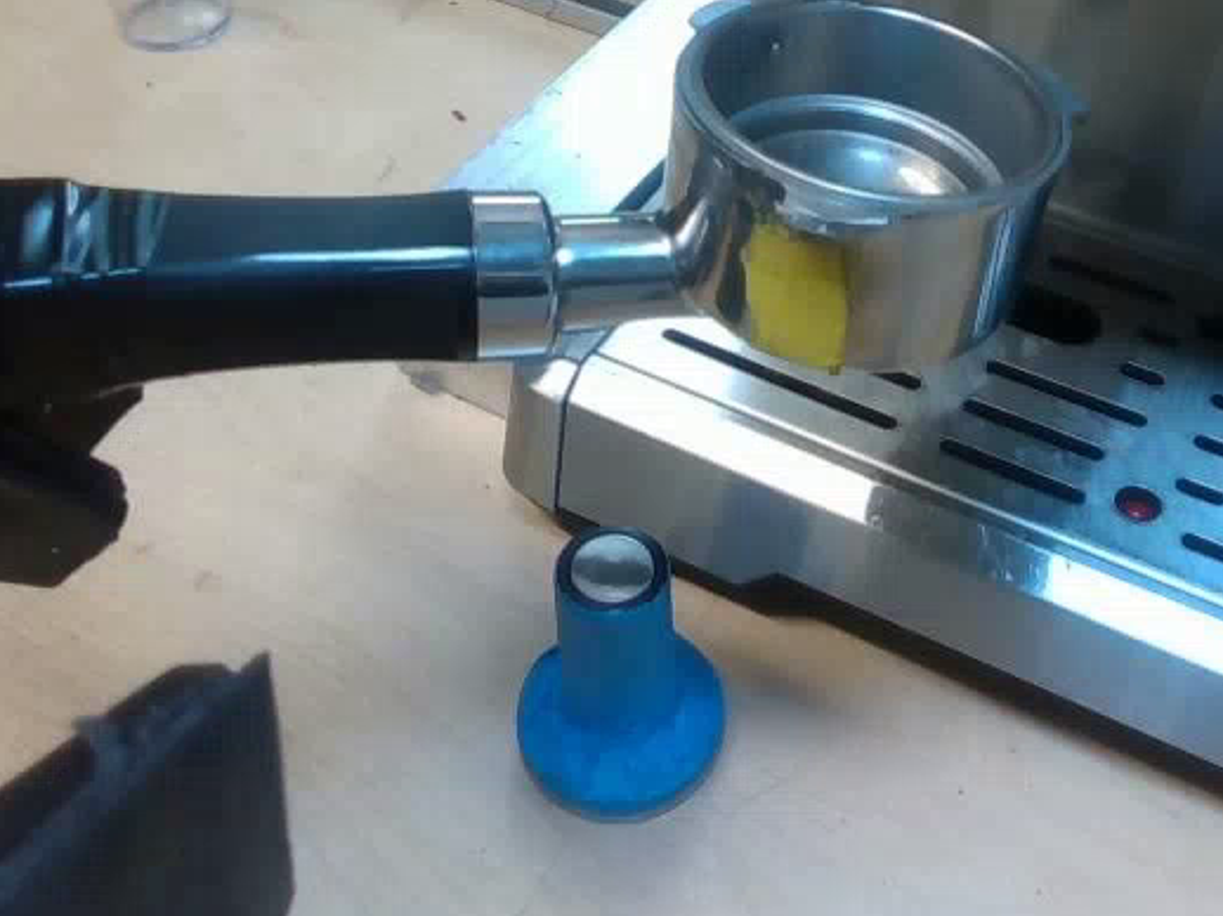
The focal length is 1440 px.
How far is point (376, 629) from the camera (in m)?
0.38
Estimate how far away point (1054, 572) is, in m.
0.33
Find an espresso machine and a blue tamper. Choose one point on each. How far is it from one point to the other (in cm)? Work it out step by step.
Espresso machine: at (1176, 90), depth ~ 37.7 cm
Blue tamper: at (612, 718), depth ~ 33.3 cm
Gap in the image plane ~ 21.0 cm
Depth gap = 37.7 - 33.3 = 4.4 cm
Total distance = sqrt(gap in the image plane**2 + depth gap**2) = sqrt(21.0**2 + 4.4**2) = 21.5 cm
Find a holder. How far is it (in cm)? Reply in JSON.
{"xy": [870, 213], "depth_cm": 19.5}
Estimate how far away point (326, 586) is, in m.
0.39
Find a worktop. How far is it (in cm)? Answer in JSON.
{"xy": [350, 591], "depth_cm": 38.7}
